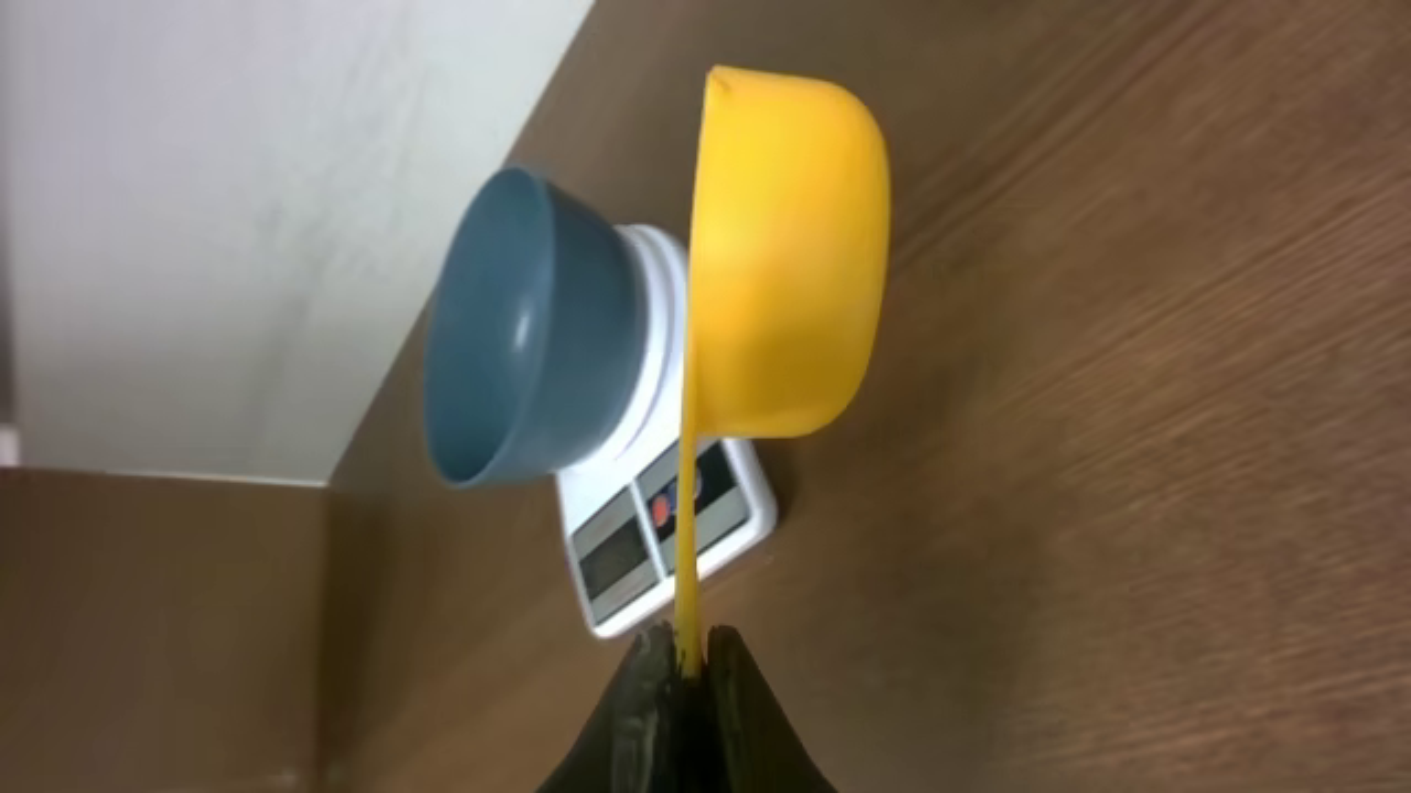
[request] Across, is the yellow scoop bigger than 0.06 metres?
[reply] No.
[request] Depth reading at the yellow scoop? Reply in plain English.
[reply] 0.10 metres.
[request] Let me know the length of the yellow scoop. Reply in plain English.
[reply] I make the yellow scoop about 0.06 metres.
